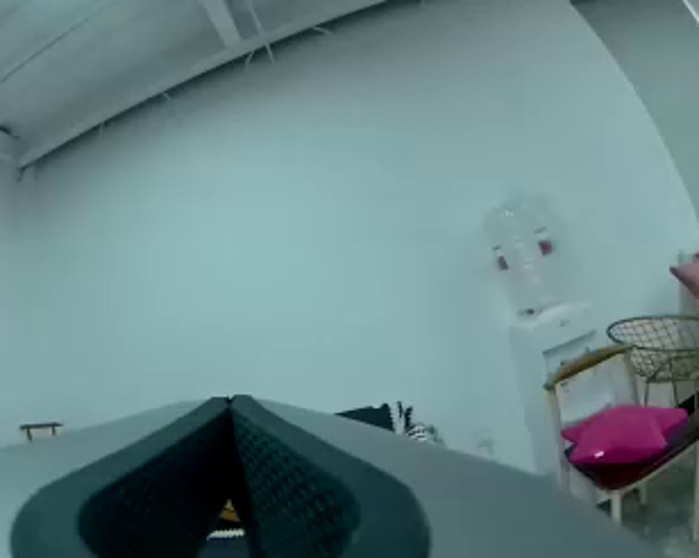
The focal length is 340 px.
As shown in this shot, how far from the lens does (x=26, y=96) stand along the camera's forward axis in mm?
1339

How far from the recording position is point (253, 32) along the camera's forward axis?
1592 mm

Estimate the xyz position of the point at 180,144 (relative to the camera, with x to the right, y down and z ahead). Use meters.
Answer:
(-0.967, -0.804, 1.752)

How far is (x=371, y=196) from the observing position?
1.67 m

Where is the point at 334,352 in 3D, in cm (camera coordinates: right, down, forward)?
(-6.0, 33.7, 159.3)

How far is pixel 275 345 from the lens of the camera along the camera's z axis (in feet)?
5.27

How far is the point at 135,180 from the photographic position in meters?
1.74

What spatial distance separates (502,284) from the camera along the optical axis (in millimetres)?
1597

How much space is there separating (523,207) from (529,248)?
0.16 m

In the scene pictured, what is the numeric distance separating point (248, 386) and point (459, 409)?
0.96 m

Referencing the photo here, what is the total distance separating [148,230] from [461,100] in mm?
1854

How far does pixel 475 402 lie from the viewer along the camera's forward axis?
1548 millimetres

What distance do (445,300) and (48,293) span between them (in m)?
2.35

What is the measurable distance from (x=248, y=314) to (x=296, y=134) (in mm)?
974

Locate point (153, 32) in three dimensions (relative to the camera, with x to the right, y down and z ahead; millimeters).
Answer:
(-1026, -1408, 1423)

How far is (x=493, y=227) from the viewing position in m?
1.48

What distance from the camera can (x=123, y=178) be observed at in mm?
1744

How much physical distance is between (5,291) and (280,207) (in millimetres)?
1879
